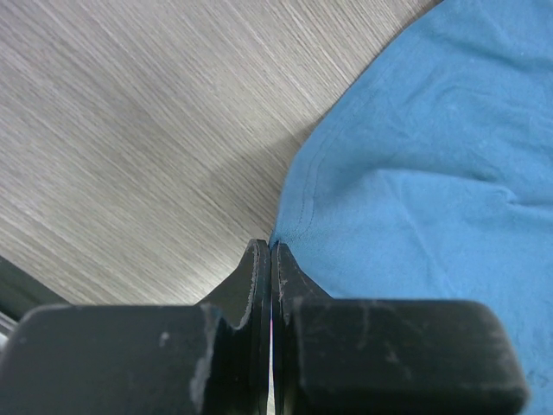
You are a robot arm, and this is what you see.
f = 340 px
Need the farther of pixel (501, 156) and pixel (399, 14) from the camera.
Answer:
Pixel (501, 156).
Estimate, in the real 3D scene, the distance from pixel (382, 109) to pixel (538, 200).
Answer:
0.209 meters.
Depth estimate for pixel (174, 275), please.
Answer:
0.254 meters.
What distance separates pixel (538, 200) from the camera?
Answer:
0.350 meters.
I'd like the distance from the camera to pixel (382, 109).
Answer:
0.286 meters.
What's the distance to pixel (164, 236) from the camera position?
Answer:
0.248 meters.
